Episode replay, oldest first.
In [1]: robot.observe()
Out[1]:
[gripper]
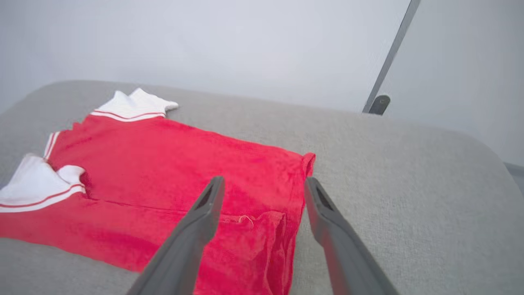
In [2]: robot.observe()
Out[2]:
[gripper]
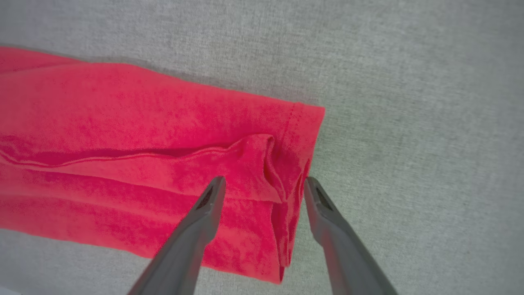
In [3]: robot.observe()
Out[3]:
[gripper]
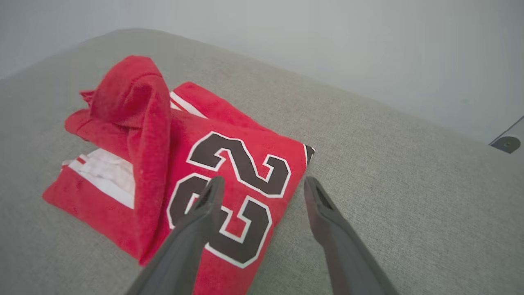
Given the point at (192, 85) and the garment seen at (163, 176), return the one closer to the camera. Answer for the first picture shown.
garment seen at (163, 176)
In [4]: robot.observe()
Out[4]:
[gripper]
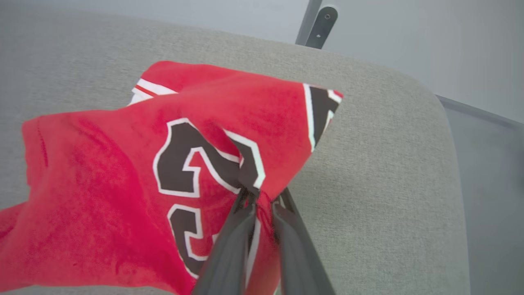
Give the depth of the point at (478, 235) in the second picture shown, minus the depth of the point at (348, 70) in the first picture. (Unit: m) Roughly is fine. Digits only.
-0.41
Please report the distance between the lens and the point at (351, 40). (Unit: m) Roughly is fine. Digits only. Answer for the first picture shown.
0.48
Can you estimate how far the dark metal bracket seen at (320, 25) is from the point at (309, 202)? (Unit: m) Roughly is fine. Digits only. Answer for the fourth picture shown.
0.44
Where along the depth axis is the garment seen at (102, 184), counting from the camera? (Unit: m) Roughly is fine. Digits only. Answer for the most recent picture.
0.16
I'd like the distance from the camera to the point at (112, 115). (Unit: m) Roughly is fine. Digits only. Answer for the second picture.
0.12
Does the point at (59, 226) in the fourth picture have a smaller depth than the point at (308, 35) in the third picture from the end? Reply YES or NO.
NO
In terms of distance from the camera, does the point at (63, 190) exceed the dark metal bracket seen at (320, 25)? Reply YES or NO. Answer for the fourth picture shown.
NO
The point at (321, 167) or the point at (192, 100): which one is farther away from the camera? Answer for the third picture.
point at (192, 100)
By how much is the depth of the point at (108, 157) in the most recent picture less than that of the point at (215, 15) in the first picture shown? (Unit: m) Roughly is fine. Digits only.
0.36
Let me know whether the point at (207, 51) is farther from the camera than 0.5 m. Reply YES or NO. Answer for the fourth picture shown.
NO
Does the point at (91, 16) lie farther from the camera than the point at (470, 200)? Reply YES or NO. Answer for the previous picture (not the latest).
YES
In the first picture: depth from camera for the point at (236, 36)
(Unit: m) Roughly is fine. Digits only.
0.55
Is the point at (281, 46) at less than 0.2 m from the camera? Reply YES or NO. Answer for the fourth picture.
NO
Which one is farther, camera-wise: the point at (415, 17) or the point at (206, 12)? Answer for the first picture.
point at (206, 12)
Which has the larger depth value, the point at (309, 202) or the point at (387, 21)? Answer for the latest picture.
point at (387, 21)
